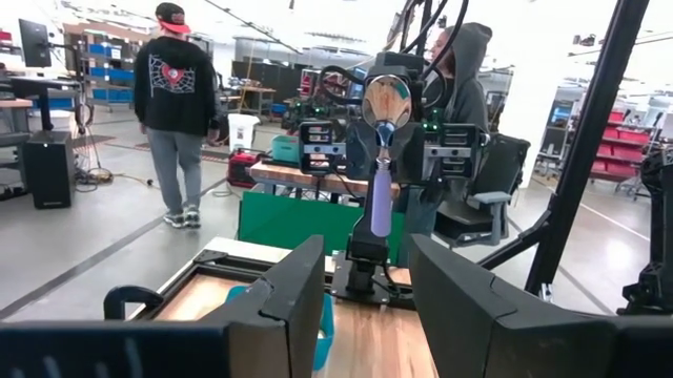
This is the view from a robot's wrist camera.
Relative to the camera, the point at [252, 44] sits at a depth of 17.0 ft.
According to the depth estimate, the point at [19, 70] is 10.9 ft from the camera.
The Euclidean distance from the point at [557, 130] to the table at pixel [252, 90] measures 16.0 ft.
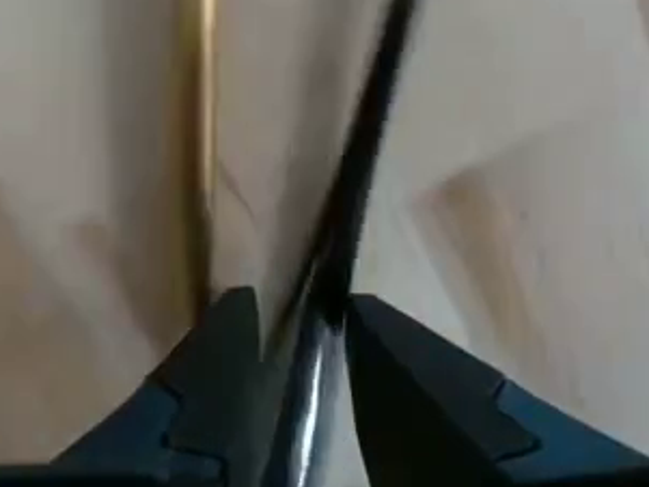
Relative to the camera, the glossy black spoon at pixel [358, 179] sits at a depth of 0.4 ft.
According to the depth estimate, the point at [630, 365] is 0.4 ft from the camera.
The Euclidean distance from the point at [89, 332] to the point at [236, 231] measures 0.1 ft.
